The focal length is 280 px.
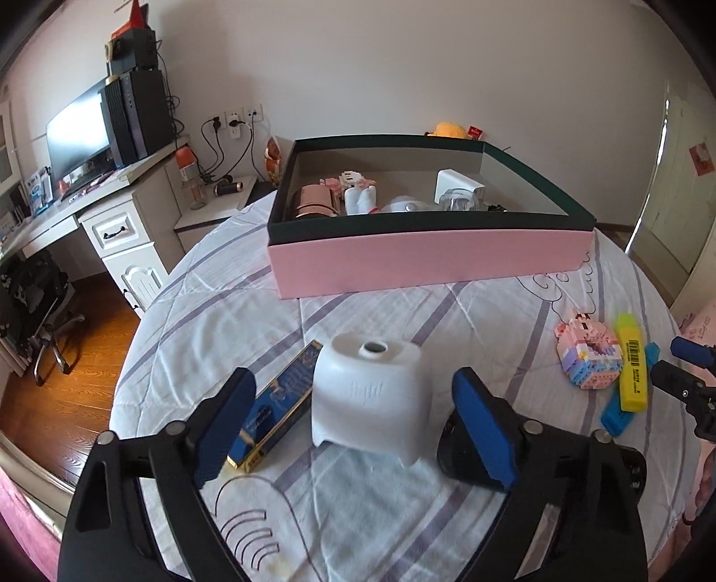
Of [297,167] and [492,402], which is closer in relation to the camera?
[492,402]

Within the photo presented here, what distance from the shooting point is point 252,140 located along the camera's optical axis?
3.459 ft

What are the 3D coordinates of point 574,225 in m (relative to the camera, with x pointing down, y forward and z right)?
(-0.059, 0.174, 0.191)

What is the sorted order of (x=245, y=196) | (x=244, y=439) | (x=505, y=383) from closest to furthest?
(x=244, y=439) < (x=505, y=383) < (x=245, y=196)

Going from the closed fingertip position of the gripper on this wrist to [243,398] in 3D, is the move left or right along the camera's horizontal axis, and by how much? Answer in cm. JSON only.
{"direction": "left", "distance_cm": 4.2}

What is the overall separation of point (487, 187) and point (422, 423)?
13.64 inches

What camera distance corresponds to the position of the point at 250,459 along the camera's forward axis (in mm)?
104

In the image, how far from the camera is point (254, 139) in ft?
3.448

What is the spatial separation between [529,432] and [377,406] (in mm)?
55

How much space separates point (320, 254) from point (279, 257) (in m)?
0.026

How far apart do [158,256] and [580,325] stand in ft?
3.525

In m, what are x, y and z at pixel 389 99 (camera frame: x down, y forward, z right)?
(-0.890, 1.021, 0.170)

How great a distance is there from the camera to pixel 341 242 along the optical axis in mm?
168

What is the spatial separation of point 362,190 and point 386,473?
7.21 inches

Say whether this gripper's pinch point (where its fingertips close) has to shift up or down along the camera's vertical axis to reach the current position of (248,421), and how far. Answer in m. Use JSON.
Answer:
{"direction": "down", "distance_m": 0.025}

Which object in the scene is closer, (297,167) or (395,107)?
(297,167)

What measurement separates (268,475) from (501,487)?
4.38 inches

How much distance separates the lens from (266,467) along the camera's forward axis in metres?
0.110

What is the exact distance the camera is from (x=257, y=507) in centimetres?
9.4

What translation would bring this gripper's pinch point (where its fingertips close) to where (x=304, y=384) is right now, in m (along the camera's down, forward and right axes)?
(0.010, 0.001, -0.023)

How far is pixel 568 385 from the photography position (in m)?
0.129

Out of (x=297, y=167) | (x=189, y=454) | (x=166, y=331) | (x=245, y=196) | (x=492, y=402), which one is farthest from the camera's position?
(x=245, y=196)

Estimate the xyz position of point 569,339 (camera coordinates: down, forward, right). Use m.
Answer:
(0.029, 0.138, 0.144)

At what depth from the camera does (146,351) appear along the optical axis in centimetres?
15.7

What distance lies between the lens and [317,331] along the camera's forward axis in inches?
6.73

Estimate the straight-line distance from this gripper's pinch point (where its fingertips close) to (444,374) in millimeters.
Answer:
55
